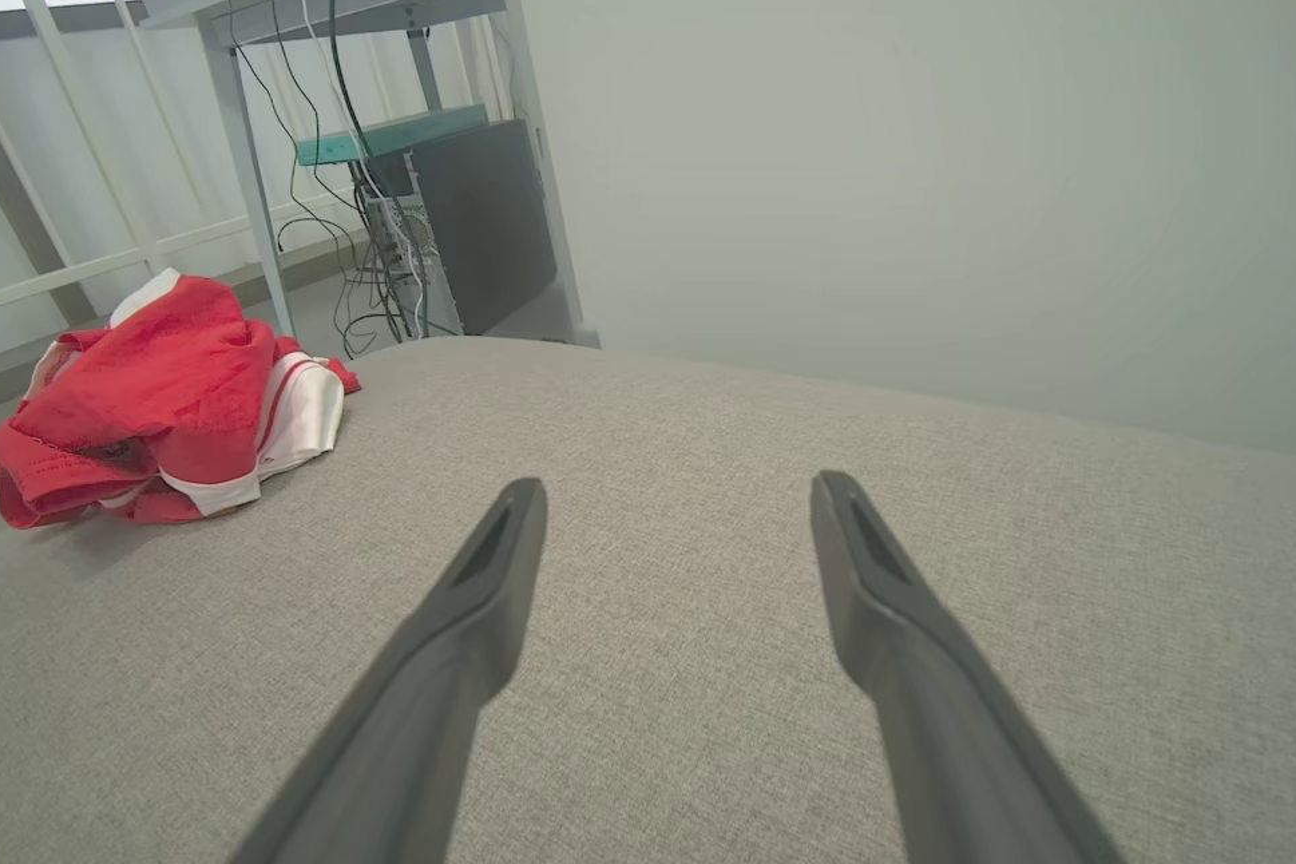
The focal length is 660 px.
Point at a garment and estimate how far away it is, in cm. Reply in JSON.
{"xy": [162, 404], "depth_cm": 33.9}
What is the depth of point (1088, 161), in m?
0.546
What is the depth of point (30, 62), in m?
1.857
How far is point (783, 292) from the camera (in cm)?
77.0
